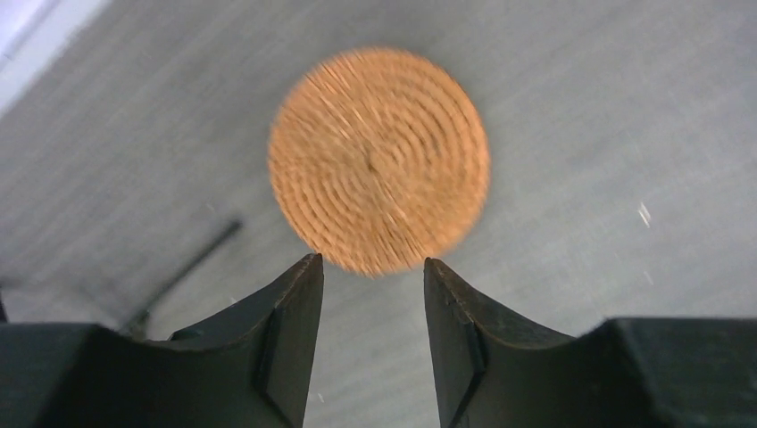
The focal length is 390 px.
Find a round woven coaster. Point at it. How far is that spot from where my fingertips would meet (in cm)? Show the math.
Where the fingertips would meet: pixel (371, 262), depth ≈ 14.9 cm
Round woven coaster: pixel (379, 149), depth ≈ 17.1 cm
Forward = object depth - fingertip depth = 17.1 - 14.9 = 2.2 cm
Right of the fingertips ≈ 0.3 cm
Down from the fingertips ≈ -4.8 cm
Total distance = √(forward² + right² + down²) = √(2.2² + 0.3² + (-4.8)²) = 5.3 cm
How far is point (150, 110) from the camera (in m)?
0.19
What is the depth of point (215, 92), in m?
0.18
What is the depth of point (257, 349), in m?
0.07
